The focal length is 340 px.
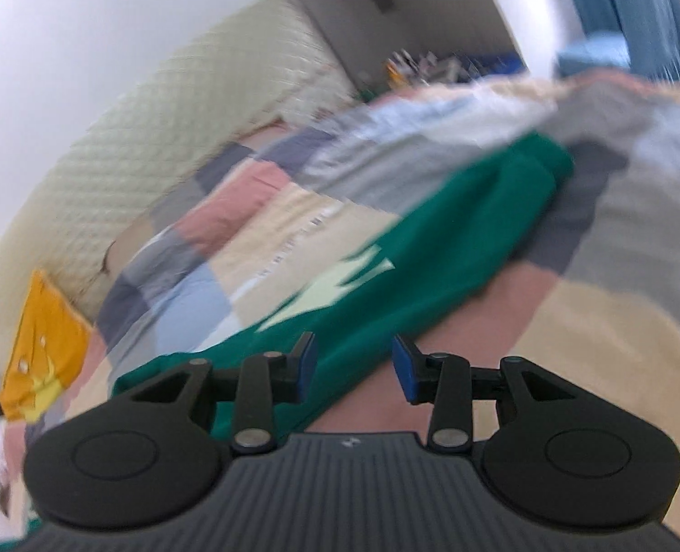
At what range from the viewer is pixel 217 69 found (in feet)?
2.93

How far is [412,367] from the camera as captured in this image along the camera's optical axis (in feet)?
0.34

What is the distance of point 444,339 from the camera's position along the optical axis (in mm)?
254

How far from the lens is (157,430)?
55 millimetres

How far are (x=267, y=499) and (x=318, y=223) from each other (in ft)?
1.68

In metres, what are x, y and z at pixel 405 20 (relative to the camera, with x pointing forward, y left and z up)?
(1.103, -0.269, 1.086)

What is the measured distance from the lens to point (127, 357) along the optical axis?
59.6 centimetres

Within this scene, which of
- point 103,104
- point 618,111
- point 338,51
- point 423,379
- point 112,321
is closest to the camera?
point 423,379

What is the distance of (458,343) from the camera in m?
0.24

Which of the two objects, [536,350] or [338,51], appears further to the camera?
[338,51]

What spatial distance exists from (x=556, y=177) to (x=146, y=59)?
1.22 m

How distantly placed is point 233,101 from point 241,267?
667 mm

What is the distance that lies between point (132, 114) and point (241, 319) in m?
0.85

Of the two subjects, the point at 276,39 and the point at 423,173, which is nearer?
the point at 423,173

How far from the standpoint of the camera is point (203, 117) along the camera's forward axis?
92.7 centimetres

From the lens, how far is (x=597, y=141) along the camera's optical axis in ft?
0.86

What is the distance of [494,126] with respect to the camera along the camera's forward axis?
43.3cm

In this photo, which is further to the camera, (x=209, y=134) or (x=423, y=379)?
(x=209, y=134)

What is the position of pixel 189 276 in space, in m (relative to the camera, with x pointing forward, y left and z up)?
(0.686, 0.330, -0.004)

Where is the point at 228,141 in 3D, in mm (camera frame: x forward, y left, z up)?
(981, 365, 432)

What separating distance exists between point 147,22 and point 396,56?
0.99m

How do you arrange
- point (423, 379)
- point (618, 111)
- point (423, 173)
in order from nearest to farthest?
1. point (423, 379)
2. point (618, 111)
3. point (423, 173)

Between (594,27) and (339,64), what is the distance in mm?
1347
